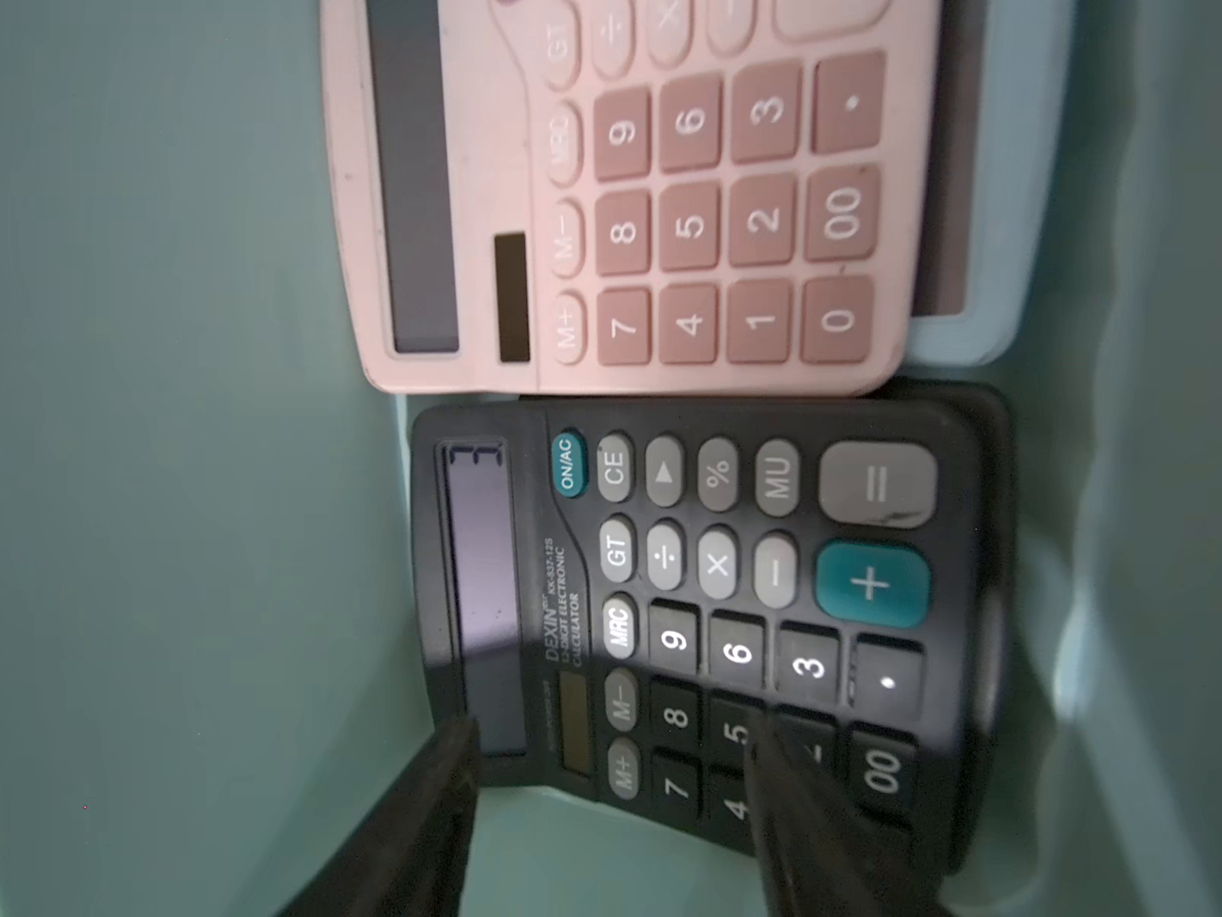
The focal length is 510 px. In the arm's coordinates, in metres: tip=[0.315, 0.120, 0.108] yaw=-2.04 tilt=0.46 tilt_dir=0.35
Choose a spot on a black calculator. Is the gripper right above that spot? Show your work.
Black calculator: at (679, 565)
Where the gripper would land: (676, 630)
Gap right in the picture ~ 0.000 m
Gap up in the picture ~ 0.017 m
Picture right, in the arm's axes = (cos(yaw), sin(yaw)) = (cos(-2.04), sin(-2.04)) = (-0.452, -0.892)
Picture up, in the arm's axes = (-sin(yaw), cos(yaw)) = (0.892, -0.452)
Move = gap right * picture right + gap up * picture up = 0.000 * (-0.452, -0.892) + 0.017 * (0.892, -0.452) = (0.015, -0.008) m
Target = tip + move = (0.315, 0.120) + (0.015, -0.008) = (0.330, 0.112) m
Length of the move = sqrt(0.015**2 + (-0.008)**2) = 0.017 m
Lined up (within 0.02 m)? 0.017 < 0.02, so yes
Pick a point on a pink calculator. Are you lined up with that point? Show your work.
Pink calculator: at (628, 183)
Where the gripper would land: (676, 630)
Gap right in the picture ~ -0.013 m
Gap up in the picture ~ 0.103 m
Picture right, in the arm's axes = (cos(yaw), sin(yaw)) = (cos(-2.04), sin(-2.04)) = (-0.452, -0.892)
Picture up, in the arm's axes = (-sin(yaw), cos(yaw)) = (0.892, -0.452)
Move = gap right * picture right + gap up * picture up = -0.013 * (-0.452, -0.892) + 0.103 * (0.892, -0.452) = (0.098, -0.035) m
Target = tip + move = (0.315, 0.120) + (0.098, -0.035) = (0.413, 0.085) m
Length of the move = sqrt(0.098**2 + (-0.035)**2) = 0.104 m
Lined up (within 0.02 m)? 0.104 >= 0.02, so no
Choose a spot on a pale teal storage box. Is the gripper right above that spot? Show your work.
Pale teal storage box: at (169, 689)
Where the gripper would land: (676, 630)
Gap right in the picture ~ -0.094 m
Gap up in the picture ~ 0.000 m
Picture right, in the arm's axes = (cos(yaw), sin(yaw)) = (cos(-2.04), sin(-2.04)) = (-0.452, -0.892)
Picture up, in the arm's axes = (-sin(yaw), cos(yaw)) = (0.892, -0.452)
Move = gap right * picture right + gap up * picture up = -0.094 * (-0.452, -0.892) + 0.000 * (0.892, -0.452) = (0.042, 0.084) m
Target = tip + move = (0.315, 0.120) + (0.042, 0.084) = (0.357, 0.204) m
Length of the move = sqrt(0.042**2 + 0.084**2) = 0.094 m
Lined up (within 0.02 m)? 0.094 >= 0.02, so no
